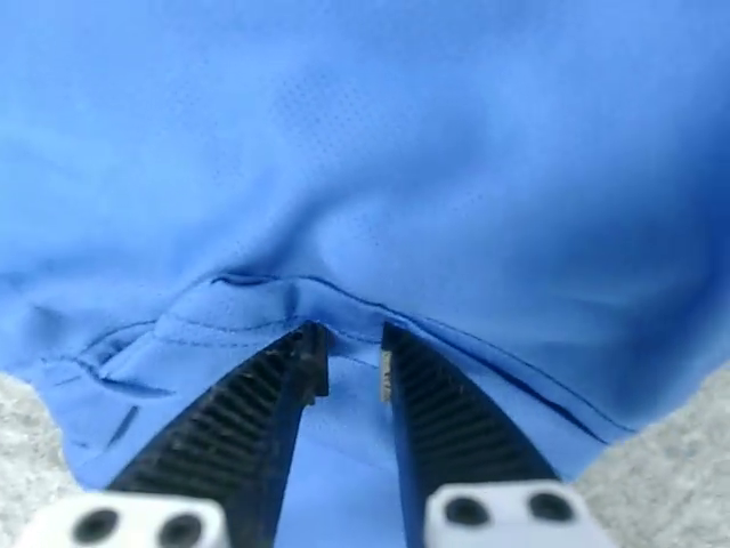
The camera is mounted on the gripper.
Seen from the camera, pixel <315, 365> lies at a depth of 12 centimeters.
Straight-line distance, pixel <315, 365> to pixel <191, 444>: 3 centimeters.
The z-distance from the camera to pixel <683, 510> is 15 centimeters.
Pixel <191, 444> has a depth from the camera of 9 centimeters.
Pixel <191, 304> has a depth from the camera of 13 centimeters.
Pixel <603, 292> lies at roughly 12 centimeters from the camera.
